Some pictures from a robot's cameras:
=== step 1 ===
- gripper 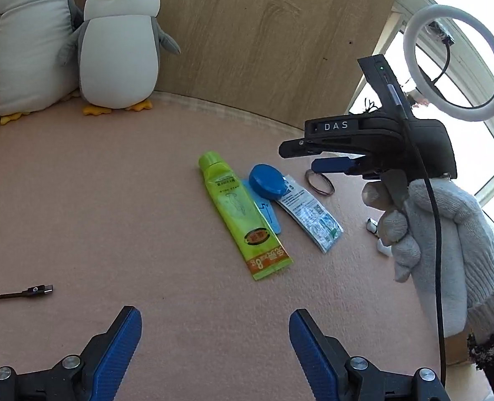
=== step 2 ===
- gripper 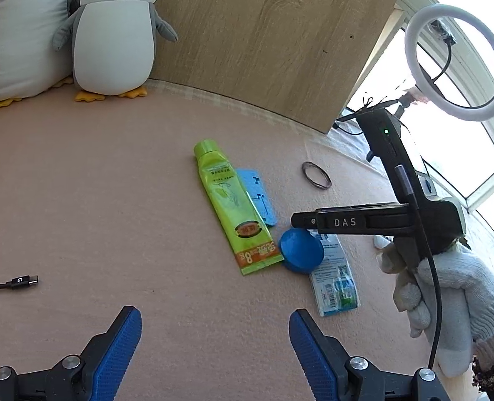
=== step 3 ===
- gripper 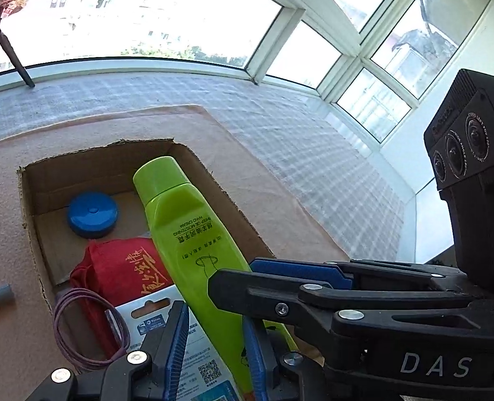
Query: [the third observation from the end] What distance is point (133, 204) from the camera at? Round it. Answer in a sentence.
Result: The estimated depth of point (133, 204) from the camera is 25 cm.
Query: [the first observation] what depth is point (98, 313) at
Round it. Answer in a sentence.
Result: Point (98, 313) sits 17 cm from the camera.
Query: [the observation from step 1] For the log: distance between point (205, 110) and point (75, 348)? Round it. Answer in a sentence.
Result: The direct distance between point (205, 110) and point (75, 348) works out to 39 cm.
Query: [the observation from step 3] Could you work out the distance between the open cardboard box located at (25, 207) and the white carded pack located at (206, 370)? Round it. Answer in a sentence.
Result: The straight-line distance between the open cardboard box located at (25, 207) and the white carded pack located at (206, 370) is 18 cm.
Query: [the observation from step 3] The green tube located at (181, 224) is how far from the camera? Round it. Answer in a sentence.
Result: In camera coordinates, the green tube located at (181, 224) has a depth of 12 cm.
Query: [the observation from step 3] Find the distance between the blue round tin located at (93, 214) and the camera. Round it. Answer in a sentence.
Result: The estimated depth of the blue round tin located at (93, 214) from the camera is 20 cm.
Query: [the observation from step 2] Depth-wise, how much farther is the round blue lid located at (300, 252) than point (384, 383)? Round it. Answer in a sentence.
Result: From the viewpoint, the round blue lid located at (300, 252) is farther than point (384, 383) by approximately 20 cm.
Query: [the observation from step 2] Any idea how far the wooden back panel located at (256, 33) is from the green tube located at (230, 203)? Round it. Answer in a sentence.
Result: The actual distance between the wooden back panel located at (256, 33) and the green tube located at (230, 203) is close to 31 cm.
